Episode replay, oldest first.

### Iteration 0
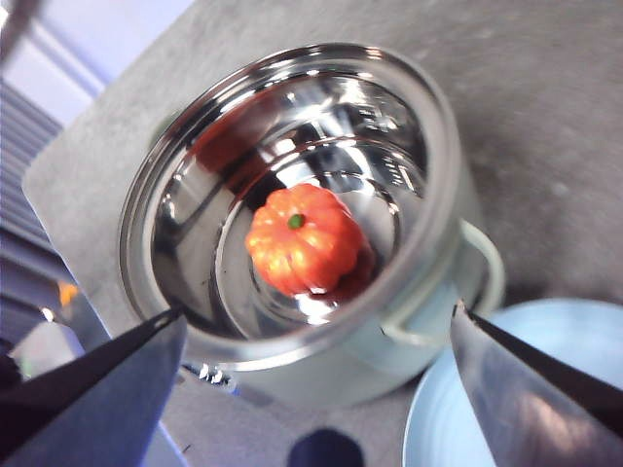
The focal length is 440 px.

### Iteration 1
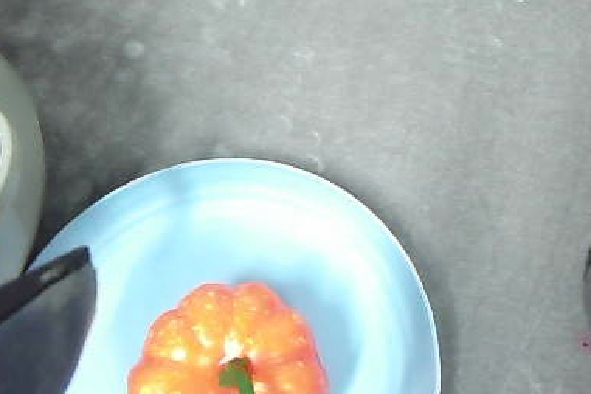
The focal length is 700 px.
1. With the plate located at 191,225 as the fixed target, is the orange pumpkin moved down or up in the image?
Up
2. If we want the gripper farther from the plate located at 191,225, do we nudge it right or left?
Right
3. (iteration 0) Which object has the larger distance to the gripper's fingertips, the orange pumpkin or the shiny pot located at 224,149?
The shiny pot
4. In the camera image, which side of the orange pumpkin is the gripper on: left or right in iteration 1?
Right
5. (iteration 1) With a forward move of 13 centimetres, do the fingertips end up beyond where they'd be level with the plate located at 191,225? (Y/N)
N
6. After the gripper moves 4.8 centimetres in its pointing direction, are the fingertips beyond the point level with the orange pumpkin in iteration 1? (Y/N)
N
